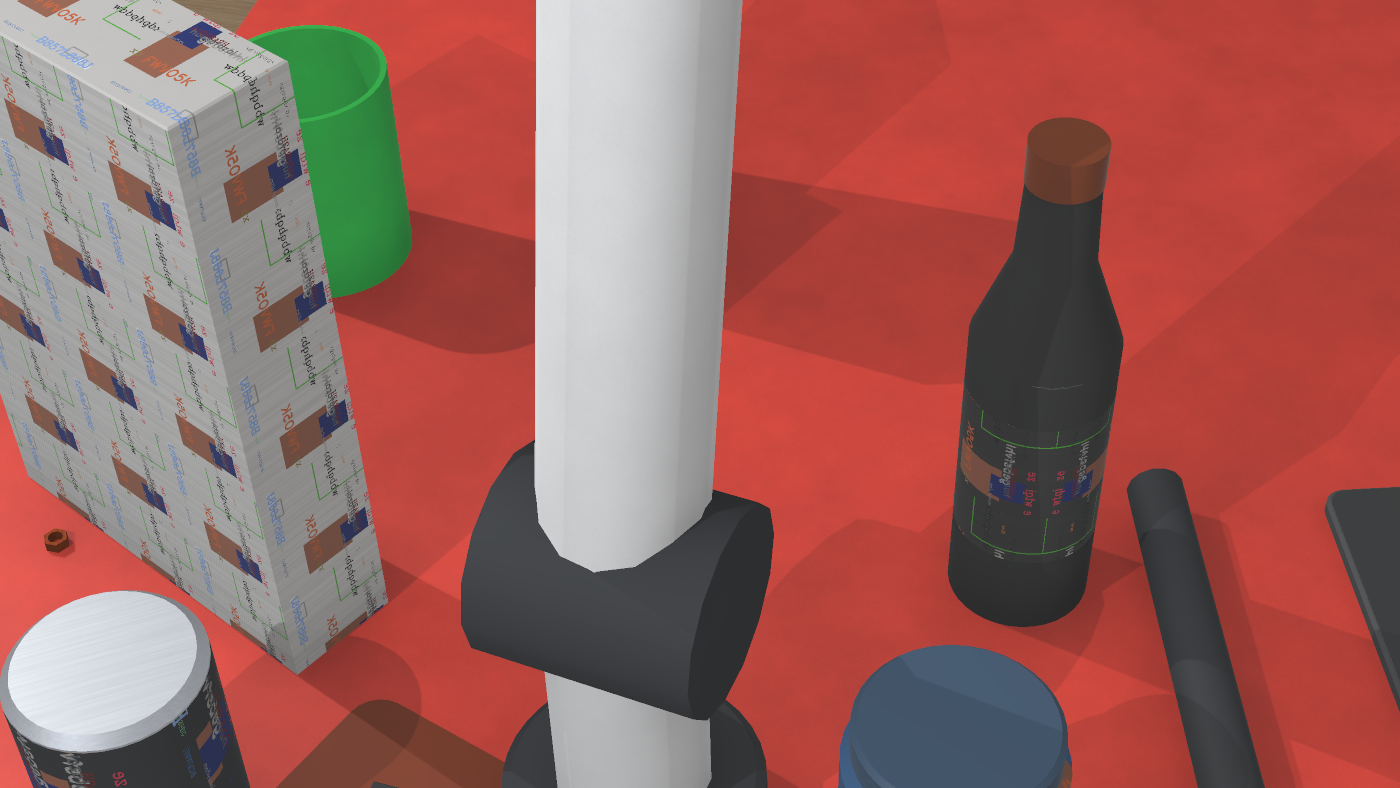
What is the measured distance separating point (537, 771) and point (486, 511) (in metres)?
0.142

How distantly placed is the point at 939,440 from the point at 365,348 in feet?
0.936

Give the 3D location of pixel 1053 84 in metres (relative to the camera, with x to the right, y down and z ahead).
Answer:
(0.200, -0.175, 1.178)

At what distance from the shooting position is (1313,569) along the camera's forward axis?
2.967ft

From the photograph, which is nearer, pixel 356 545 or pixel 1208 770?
pixel 1208 770

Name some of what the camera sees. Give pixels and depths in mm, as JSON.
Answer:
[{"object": "box", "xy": [179, 315], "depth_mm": 755}]

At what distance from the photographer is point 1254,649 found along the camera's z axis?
87.2cm

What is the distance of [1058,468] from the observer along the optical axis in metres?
0.820

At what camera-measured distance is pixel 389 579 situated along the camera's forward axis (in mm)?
912

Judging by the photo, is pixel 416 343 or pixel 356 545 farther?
pixel 416 343

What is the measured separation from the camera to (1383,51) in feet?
3.922

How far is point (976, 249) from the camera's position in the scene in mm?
1071

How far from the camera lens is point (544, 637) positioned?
0.691 metres

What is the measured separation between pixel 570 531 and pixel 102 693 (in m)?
0.184

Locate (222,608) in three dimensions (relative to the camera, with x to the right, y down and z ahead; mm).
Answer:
(-204, 92, 888)

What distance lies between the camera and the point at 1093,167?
740 mm

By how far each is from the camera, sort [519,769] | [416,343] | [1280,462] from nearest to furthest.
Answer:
[519,769] → [1280,462] → [416,343]

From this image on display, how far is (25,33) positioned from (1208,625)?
0.510 meters
